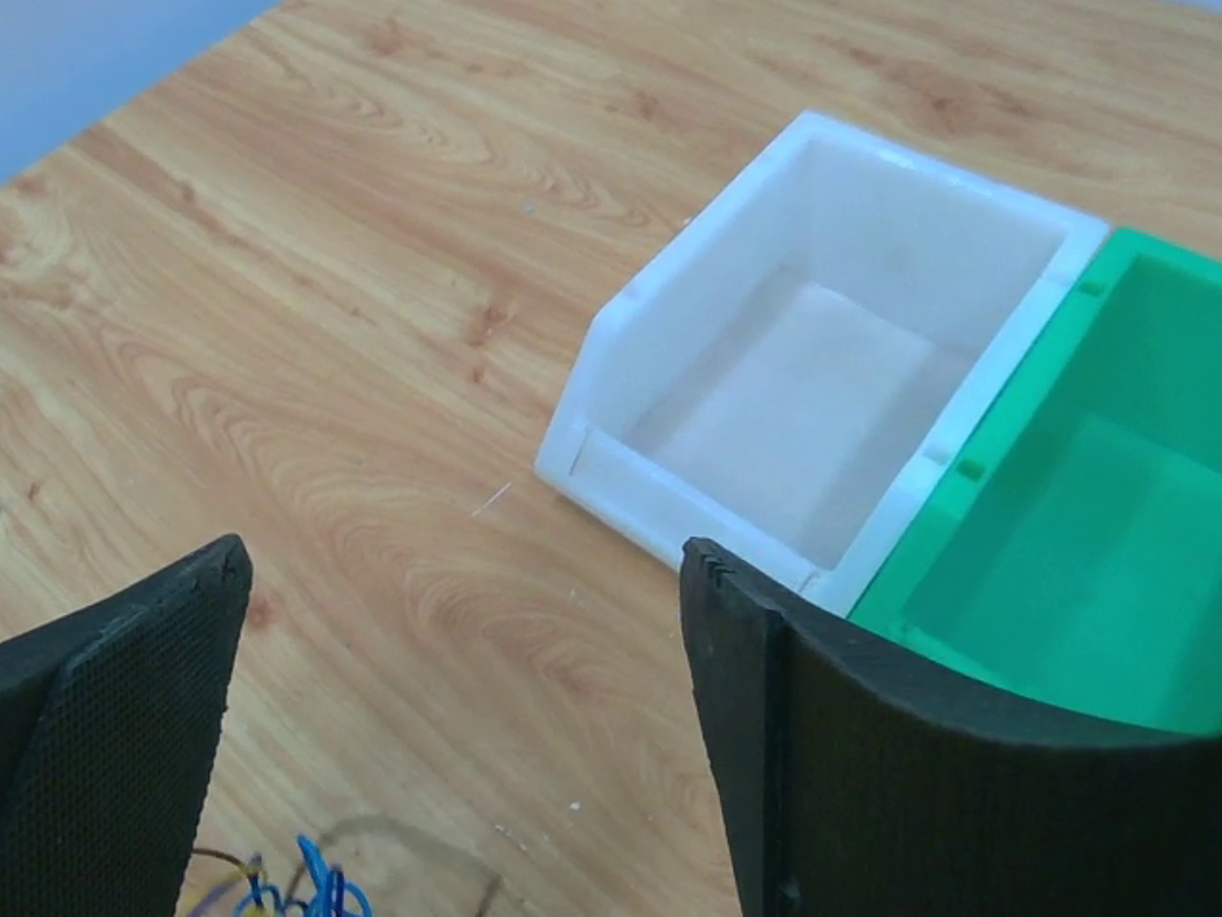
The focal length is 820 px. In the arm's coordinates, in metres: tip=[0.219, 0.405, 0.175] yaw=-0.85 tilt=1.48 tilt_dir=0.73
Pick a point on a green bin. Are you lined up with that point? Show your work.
Green bin: at (1098, 572)
Where the gripper would land if it went straight down: (533, 780)
Error right in the image ~ 0.210 m
Error up in the image ~ 0.066 m
Image right, in the arm's axes = (cos(yaw), sin(yaw)) = (cos(-0.85), sin(-0.85)) = (0.660, -0.751)
Image up, in the arm's axes = (-sin(yaw), cos(yaw)) = (0.751, 0.660)
Move = error right * image right + error up * image up = 0.210 * (0.660, -0.751) + 0.066 * (0.751, 0.660) = (0.188, -0.114) m
Goal = tip + move = (0.219, 0.405) + (0.188, -0.114) = (0.407, 0.291) m
Distance to move = sqrt(0.188**2 + (-0.114)**2) = 0.220 m
Lined up (within 0.02 m)? 0.220 >= 0.02, so no
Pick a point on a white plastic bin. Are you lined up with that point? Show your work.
White plastic bin: at (800, 354)
Where the gripper would land if it went straight down: (533, 780)
Error right in the image ~ 0.124 m
Error up in the image ~ 0.175 m
Image right, in the arm's axes = (cos(yaw), sin(yaw)) = (cos(-0.85), sin(-0.85)) = (0.660, -0.751)
Image up, in the arm's axes = (-sin(yaw), cos(yaw)) = (0.751, 0.660)
Move = error right * image right + error up * image up = 0.124 * (0.660, -0.751) + 0.175 * (0.751, 0.660) = (0.213, 0.022) m
Goal = tip + move = (0.219, 0.405) + (0.213, 0.022) = (0.432, 0.427) m
Distance to move = sqrt(0.213**2 + 0.022**2) = 0.214 m
Lined up (within 0.02 m)? 0.214 >= 0.02, so no
